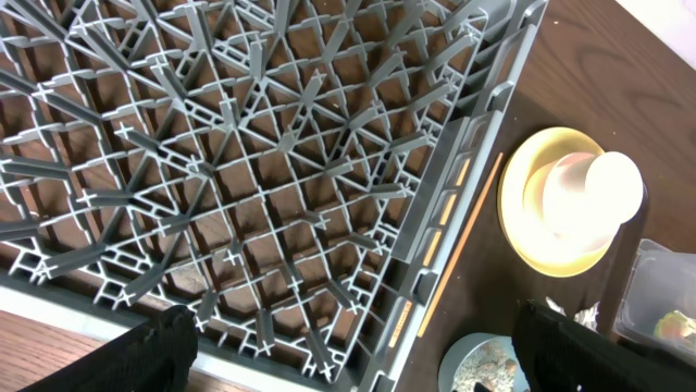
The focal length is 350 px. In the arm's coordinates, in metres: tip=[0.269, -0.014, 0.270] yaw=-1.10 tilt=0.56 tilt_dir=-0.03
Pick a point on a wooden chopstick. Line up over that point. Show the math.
Wooden chopstick: at (494, 170)
Spot straight below the gripper: (271, 237)
Error right in the picture ≈ 0.264 m
Error up in the picture ≈ 0.078 m
Picture right, in the arm's axes = (cos(yaw), sin(yaw)) = (cos(-1.10), sin(-1.10)) = (0.454, -0.891)
Picture up, in the arm's axes = (-sin(yaw), cos(yaw)) = (0.891, 0.454)
Move = error right * picture right + error up * picture up = 0.264 * (0.454, -0.891) + 0.078 * (0.891, 0.454) = (0.189, -0.200) m
New position = tip + move = (0.269, -0.014) + (0.189, -0.200) = (0.458, -0.214) m
Length of the move = sqrt(0.189^2 + (-0.200)^2) = 0.275 m
Lined up already (within 0.02 m)? 0.275 >= 0.02, so no
